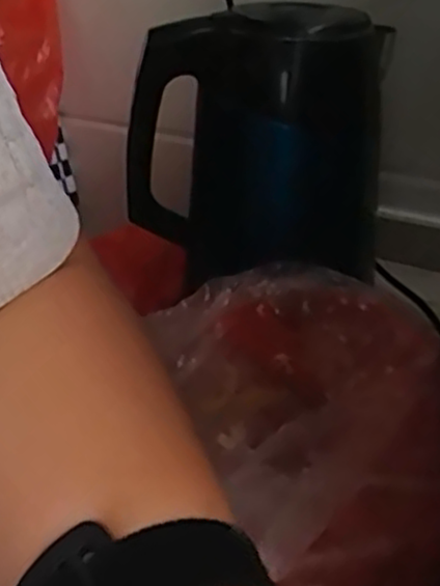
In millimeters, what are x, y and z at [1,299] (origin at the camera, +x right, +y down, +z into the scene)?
(-72, 2, 251)

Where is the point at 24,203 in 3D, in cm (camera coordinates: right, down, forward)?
(-6.3, -2.9, 24.2)

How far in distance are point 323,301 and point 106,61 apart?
1.489 ft

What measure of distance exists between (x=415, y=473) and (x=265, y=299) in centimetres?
12.2

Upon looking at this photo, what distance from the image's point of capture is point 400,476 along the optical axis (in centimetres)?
37.3

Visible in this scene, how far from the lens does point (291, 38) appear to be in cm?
50.9

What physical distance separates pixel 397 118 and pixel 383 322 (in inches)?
15.43

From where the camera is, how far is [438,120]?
2.363 ft

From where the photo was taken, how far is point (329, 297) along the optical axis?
435 mm

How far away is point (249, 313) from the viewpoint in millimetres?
451

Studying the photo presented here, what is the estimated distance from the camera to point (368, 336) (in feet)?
1.36

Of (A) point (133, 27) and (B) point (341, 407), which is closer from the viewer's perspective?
(B) point (341, 407)

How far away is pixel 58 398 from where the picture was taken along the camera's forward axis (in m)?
0.23

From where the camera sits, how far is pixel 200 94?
21.51 inches

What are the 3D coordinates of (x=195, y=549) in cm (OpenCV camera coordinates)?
(-0.7, 6.3, 20.3)

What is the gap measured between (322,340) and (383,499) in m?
0.09

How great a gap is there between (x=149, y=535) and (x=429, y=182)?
61.0 centimetres

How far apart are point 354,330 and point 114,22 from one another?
0.48 m

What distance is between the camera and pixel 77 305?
0.842 ft
